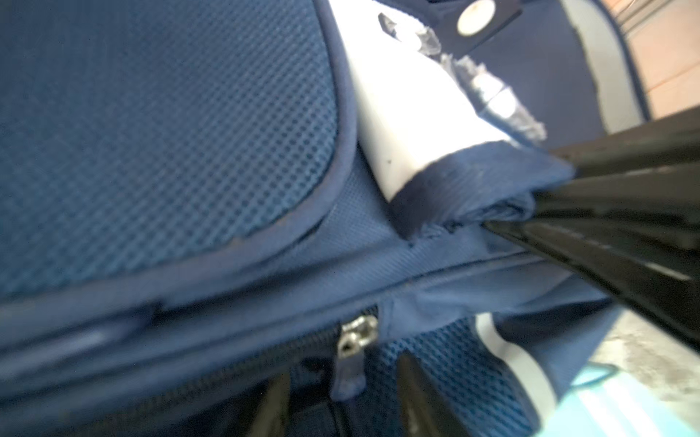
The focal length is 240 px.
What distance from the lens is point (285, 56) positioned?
6.8 cm

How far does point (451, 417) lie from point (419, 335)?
43 millimetres

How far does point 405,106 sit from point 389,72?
0.014 metres

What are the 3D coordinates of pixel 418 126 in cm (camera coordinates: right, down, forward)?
(2.5, -3.0, 8.0)

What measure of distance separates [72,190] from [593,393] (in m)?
0.256

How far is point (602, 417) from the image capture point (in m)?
0.149

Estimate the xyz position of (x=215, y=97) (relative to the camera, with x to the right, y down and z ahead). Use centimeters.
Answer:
(-3.1, -2.9, 5.9)

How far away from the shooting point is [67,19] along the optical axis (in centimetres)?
5.4

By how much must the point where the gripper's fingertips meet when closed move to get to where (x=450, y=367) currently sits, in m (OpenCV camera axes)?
(0.045, 0.004, 0.006)

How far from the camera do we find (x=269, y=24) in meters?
0.069

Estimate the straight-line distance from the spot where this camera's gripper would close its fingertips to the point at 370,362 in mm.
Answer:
11

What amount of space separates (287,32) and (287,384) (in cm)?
10.2

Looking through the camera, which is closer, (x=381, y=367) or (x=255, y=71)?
(x=255, y=71)

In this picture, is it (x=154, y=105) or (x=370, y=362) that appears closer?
(x=154, y=105)

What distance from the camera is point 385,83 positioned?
0.276 ft

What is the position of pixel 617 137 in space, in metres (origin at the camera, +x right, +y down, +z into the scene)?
(0.081, -0.024, 0.072)

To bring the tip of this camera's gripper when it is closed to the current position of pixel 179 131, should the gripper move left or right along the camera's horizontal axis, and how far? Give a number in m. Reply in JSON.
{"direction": "left", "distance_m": 0.036}

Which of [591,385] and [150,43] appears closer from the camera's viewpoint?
[150,43]

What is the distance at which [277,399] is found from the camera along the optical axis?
7.3 cm

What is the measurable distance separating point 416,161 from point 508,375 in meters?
0.092

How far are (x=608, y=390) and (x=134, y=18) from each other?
27.0 centimetres

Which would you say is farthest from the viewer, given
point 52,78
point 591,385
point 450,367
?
point 591,385

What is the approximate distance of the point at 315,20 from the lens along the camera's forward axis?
7.7 cm

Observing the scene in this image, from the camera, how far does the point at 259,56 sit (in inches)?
2.57

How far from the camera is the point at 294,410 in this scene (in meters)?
0.086

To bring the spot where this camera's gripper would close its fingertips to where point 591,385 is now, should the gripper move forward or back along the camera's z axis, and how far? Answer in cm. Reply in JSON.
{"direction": "forward", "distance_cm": 5.8}

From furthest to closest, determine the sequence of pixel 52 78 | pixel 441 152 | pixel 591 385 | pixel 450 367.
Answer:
pixel 591 385 > pixel 450 367 > pixel 441 152 > pixel 52 78
